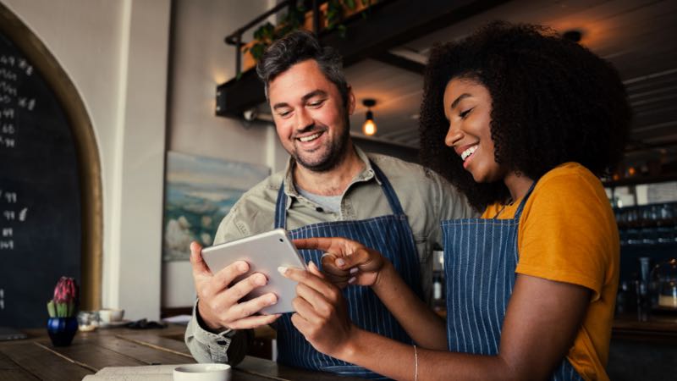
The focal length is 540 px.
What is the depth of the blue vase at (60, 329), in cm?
204.7
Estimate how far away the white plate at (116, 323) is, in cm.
281.2
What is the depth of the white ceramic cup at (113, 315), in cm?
284.2
